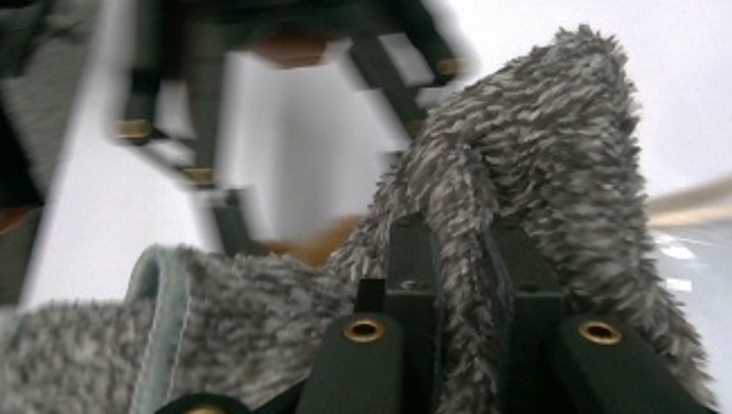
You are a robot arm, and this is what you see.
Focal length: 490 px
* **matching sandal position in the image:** can't see any matching sandal
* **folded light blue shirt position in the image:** no folded light blue shirt visible
